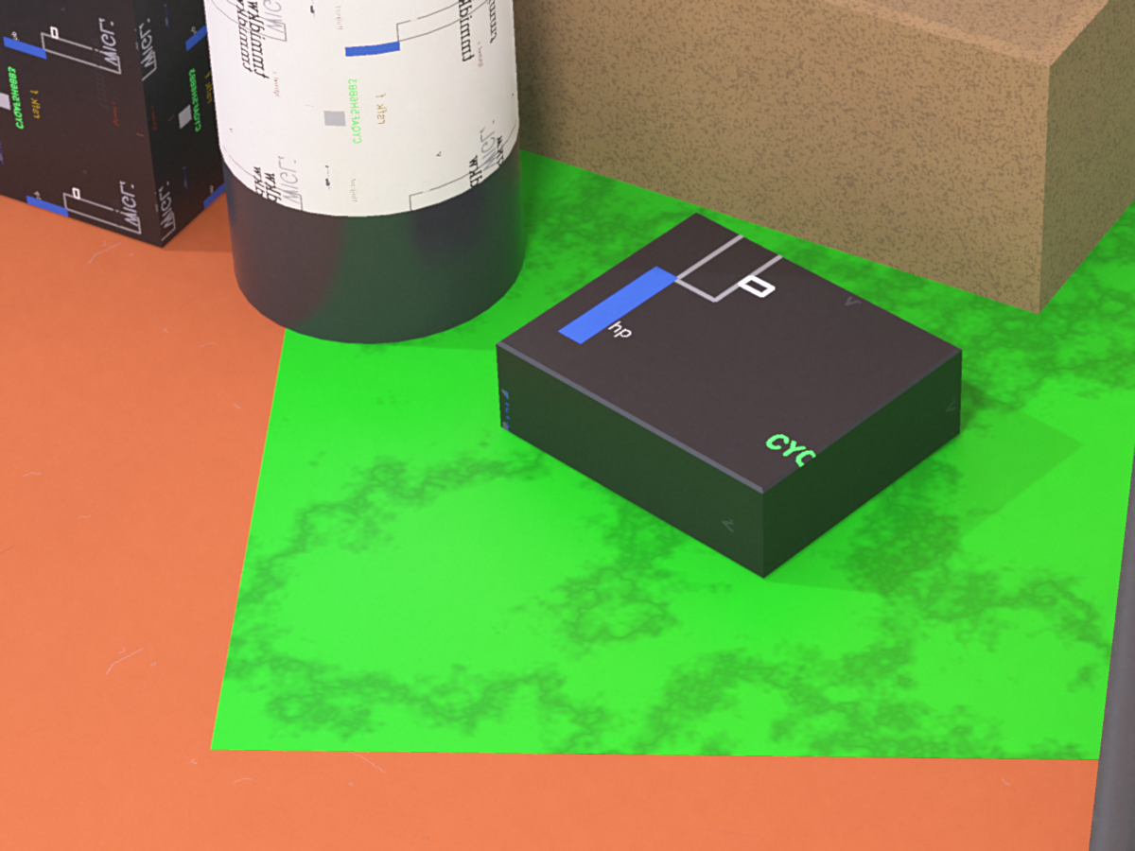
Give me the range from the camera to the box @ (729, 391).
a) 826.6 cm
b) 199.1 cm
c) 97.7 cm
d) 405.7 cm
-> c
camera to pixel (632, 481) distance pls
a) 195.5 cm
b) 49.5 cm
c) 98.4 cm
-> c
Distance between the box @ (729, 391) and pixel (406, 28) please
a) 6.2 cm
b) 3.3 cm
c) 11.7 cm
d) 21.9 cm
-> c
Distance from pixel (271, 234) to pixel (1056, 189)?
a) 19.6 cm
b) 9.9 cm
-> a
